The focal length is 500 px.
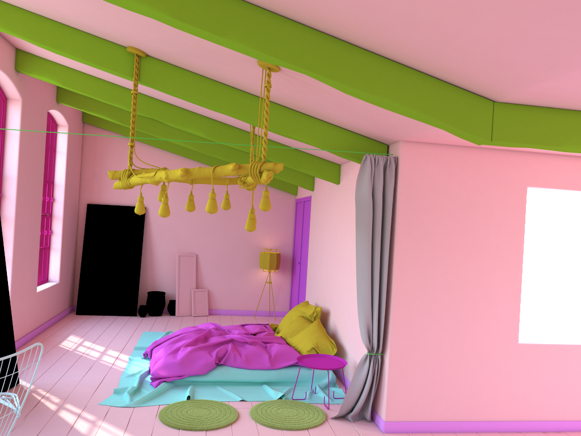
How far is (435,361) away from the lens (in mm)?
5123

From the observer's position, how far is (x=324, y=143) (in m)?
5.25

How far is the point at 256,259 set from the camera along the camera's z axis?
10.9 m

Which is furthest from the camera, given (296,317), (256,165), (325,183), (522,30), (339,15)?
(325,183)

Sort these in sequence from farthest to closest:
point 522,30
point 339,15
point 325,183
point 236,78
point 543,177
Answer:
1. point 325,183
2. point 543,177
3. point 236,78
4. point 339,15
5. point 522,30

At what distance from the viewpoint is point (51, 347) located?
746cm

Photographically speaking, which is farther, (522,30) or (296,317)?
(296,317)

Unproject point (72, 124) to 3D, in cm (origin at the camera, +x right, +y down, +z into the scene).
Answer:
(-410, -186, 946)

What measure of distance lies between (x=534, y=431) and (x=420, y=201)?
2.73 m

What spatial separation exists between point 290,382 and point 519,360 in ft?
8.82

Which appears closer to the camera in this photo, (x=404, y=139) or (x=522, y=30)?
(x=522, y=30)

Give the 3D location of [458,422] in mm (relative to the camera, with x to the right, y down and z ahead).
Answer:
(1719, 2032, 5159)

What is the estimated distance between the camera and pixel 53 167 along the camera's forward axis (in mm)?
9159

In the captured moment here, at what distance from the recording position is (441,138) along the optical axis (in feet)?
15.7

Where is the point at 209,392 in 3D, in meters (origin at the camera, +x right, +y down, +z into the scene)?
(-0.96, 1.98, 5.92)

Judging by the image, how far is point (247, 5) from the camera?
10.2 ft

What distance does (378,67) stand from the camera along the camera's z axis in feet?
10.6

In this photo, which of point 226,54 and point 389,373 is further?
point 389,373

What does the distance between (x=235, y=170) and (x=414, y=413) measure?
3.07 m

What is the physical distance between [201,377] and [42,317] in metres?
3.80

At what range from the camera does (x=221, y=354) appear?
632 cm

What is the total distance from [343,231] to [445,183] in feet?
6.94

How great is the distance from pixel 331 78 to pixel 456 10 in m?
0.92
